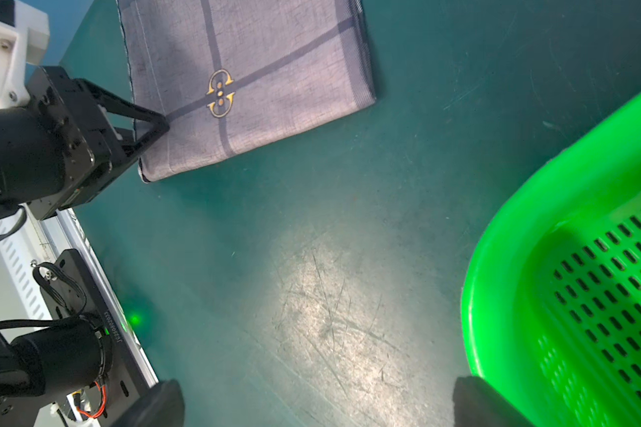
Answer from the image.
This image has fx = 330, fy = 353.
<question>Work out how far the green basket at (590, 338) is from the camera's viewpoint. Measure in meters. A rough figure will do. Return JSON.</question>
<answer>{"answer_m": 0.19}</answer>
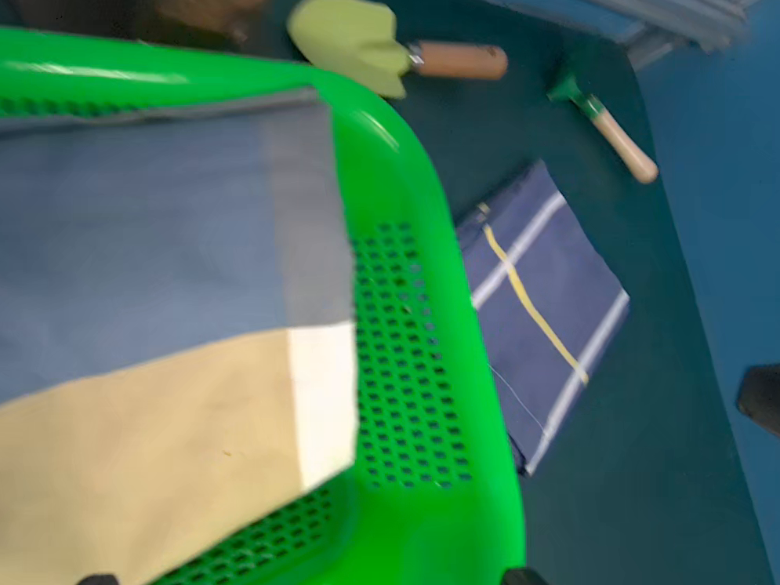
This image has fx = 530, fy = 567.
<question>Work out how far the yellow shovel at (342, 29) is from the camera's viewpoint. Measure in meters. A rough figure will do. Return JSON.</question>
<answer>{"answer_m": 0.38}</answer>
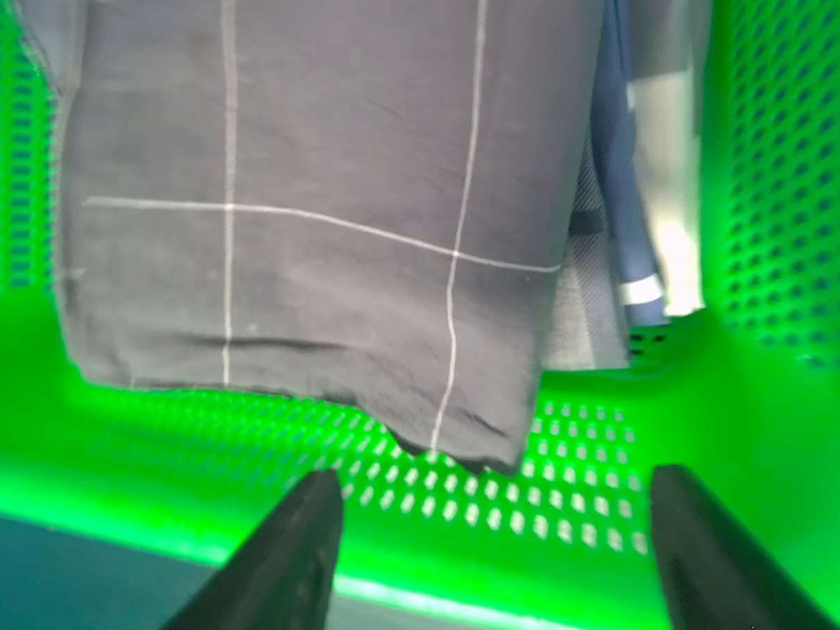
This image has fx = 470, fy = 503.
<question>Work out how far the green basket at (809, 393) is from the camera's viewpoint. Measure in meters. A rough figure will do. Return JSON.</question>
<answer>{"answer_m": 0.13}</answer>
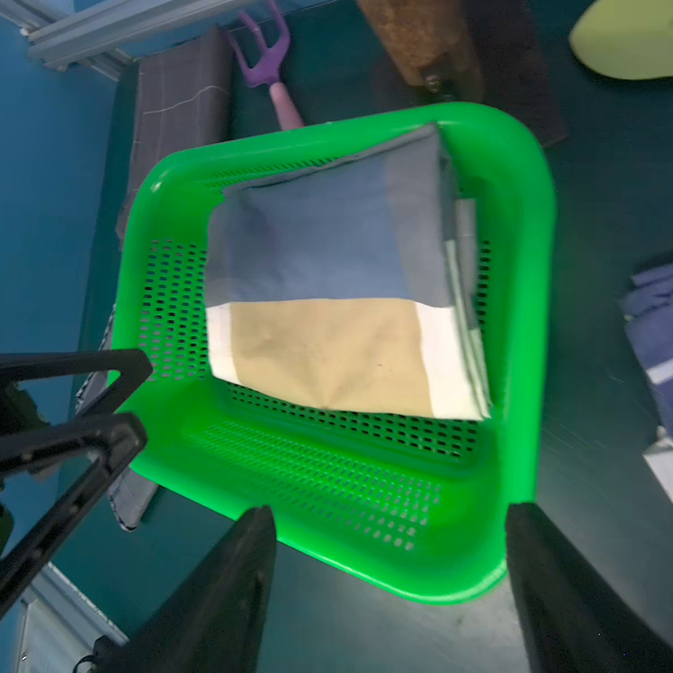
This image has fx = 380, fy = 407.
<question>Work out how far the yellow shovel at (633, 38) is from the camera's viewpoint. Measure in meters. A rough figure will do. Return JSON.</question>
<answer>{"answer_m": 0.26}</answer>
